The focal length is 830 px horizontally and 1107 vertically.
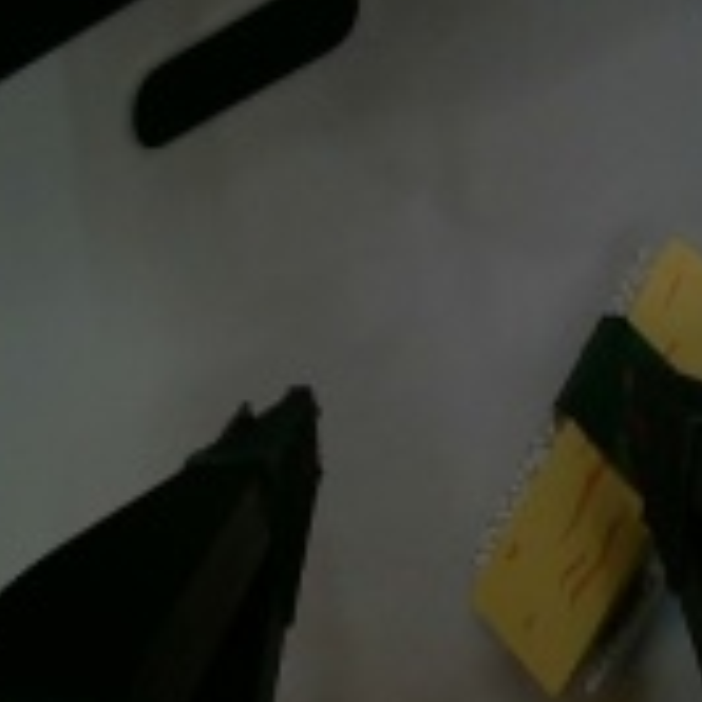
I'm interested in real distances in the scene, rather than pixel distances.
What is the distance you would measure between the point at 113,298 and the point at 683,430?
0.634 ft

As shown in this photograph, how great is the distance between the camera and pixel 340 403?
0.232 m

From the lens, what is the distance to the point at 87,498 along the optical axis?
25.7 cm

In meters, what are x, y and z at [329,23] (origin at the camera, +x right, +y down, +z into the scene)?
(-0.006, -0.075, 0.252)

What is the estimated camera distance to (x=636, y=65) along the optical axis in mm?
215

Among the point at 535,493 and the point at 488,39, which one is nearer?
the point at 535,493

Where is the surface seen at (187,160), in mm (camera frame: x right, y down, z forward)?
(-51, -45, 263)

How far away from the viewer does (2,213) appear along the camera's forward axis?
28.7cm

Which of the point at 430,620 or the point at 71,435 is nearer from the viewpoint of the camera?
the point at 430,620

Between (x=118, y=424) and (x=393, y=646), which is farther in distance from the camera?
(x=118, y=424)

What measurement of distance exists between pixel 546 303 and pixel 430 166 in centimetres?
4.5

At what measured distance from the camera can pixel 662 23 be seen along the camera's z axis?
8.43 inches

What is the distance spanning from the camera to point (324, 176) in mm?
245

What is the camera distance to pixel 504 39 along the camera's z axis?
0.755ft

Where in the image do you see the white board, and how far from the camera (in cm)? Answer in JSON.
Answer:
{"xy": [229, 277], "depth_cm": 25.1}

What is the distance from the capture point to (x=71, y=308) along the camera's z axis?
270 millimetres

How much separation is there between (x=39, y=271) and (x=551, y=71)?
0.169 m

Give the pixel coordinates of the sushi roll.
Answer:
(620, 467)

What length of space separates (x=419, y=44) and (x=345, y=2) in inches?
1.09
